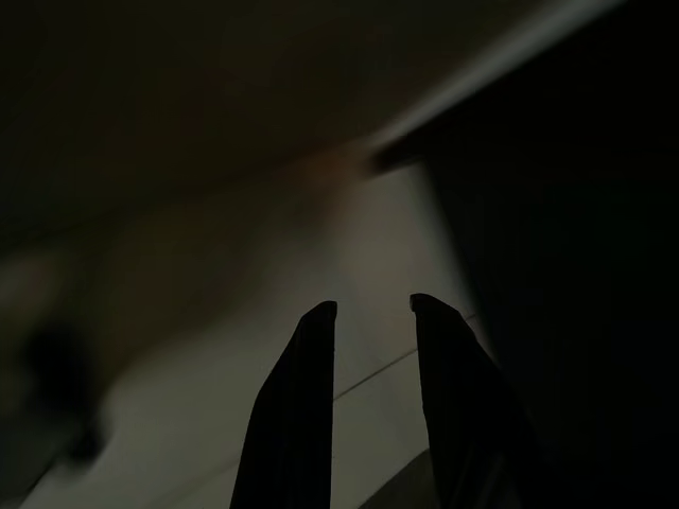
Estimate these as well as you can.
Q1. Measure how far the surface at (x=110, y=454) and the surface at (x=372, y=367) are from each other. In millimeters, please.
A1. about 389 millimetres

Q2. Which is farther out, the surface at (x=331, y=378) or the surface at (x=393, y=172)?
A2. the surface at (x=393, y=172)

Q3. If you measured from the camera, how much farther would the surface at (x=110, y=454) be than the surface at (x=321, y=320)? In millimeters, please.
A3. about 471 millimetres

Q4. Given the surface at (x=372, y=367) and the surface at (x=108, y=457), return the one closer to the camera.
A4. the surface at (x=108, y=457)

